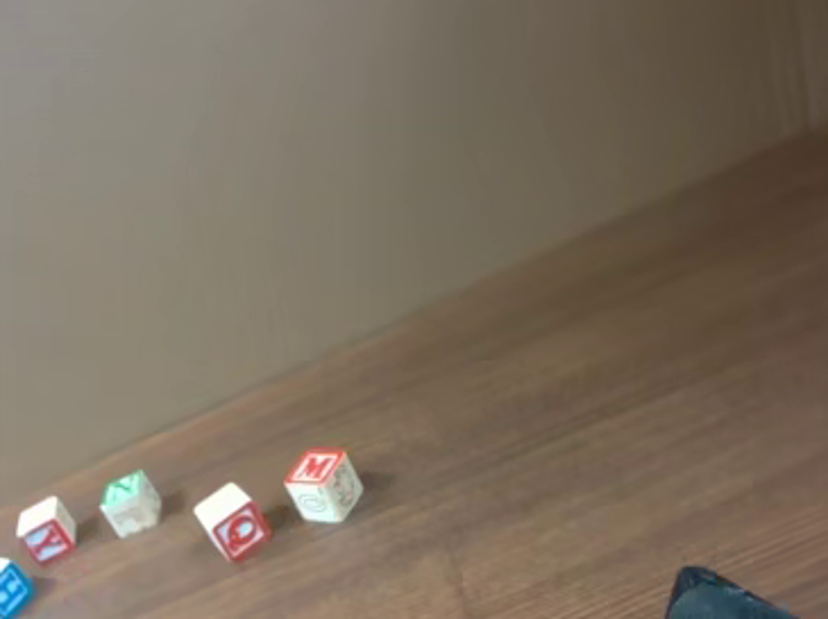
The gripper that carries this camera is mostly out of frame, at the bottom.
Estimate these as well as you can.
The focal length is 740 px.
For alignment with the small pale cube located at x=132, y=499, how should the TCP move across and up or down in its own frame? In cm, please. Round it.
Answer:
It's 12 cm to the left and 24 cm down.
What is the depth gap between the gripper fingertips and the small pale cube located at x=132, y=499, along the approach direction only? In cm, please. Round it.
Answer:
Close to 33 cm.
